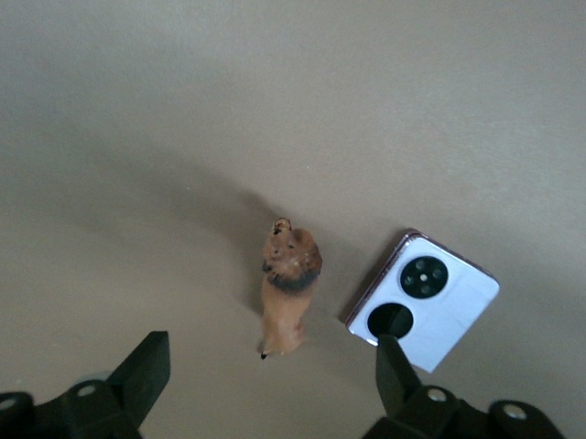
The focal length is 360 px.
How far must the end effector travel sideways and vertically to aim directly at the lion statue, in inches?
The horizontal and vertical correction to target the lion statue is 0.3 in to the right and 0.9 in up.
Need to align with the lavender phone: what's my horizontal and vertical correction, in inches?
To face the lavender phone head-on, the hand should translate 3.8 in to the right and 0.3 in up.
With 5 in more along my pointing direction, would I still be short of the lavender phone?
no
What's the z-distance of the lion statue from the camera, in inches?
The distance from the camera to the lion statue is 7.5 in.
